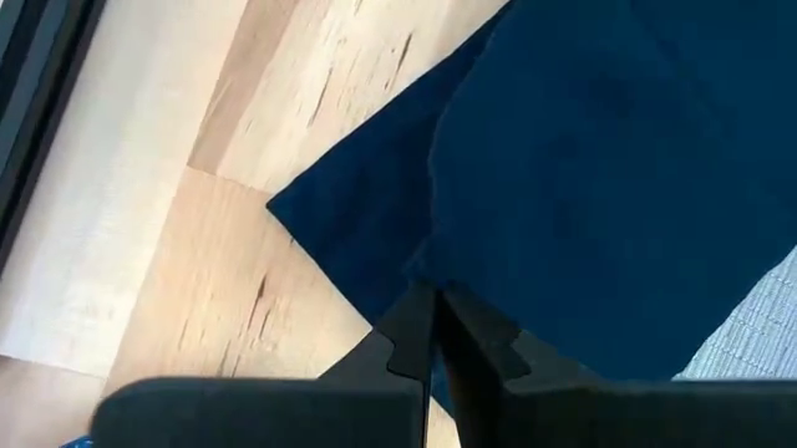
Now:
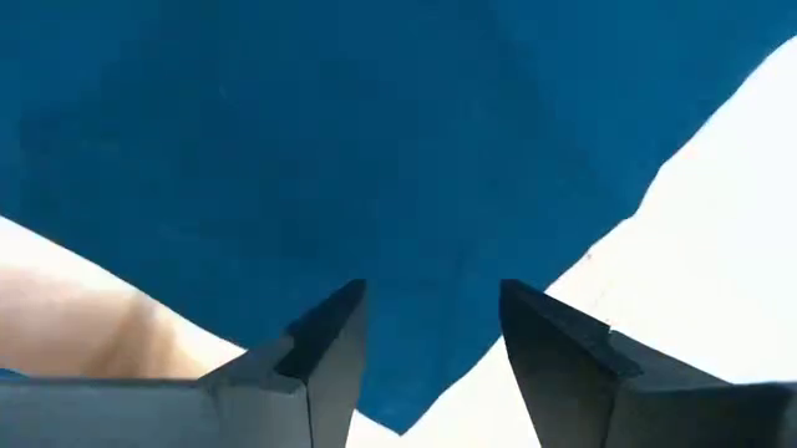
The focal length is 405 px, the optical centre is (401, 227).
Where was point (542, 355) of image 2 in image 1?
on the gripper
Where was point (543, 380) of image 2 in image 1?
on the gripper
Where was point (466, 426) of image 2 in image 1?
out of view
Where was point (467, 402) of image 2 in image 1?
out of view
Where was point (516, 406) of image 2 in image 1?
out of view
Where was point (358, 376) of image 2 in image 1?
on the gripper
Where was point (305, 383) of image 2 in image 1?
on the gripper
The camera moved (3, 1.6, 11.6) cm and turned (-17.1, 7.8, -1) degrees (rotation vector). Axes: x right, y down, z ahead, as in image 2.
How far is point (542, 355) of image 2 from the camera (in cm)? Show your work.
Match in image 1: it moves with the camera, so can't triangulate
Estimated depth ≈ 8.3 cm
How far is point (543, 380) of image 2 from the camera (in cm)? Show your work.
Match in image 1: it moves with the camera, so can't triangulate
Estimated depth ≈ 8.3 cm
